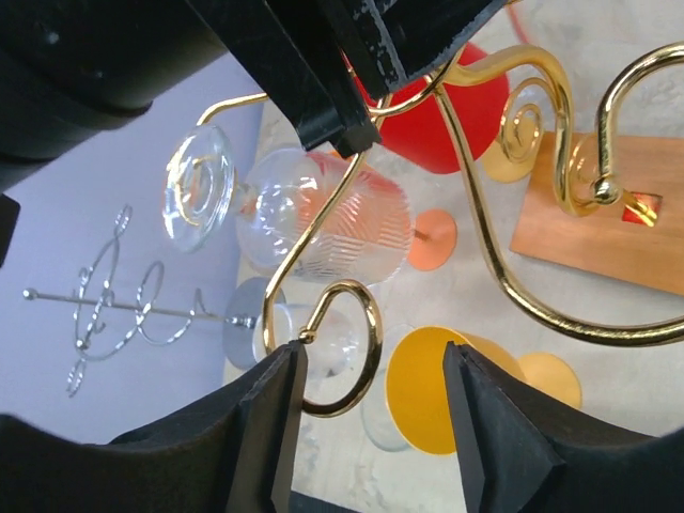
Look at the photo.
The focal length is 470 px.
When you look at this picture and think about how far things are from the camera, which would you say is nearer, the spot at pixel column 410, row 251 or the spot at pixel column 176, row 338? spot at pixel column 410, row 251
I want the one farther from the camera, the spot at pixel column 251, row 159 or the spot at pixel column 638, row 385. spot at pixel column 251, row 159
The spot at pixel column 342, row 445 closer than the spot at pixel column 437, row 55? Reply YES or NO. NO
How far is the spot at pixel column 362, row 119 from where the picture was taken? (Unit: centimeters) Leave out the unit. 10.2
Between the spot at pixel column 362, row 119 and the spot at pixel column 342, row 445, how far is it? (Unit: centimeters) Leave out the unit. 52.8
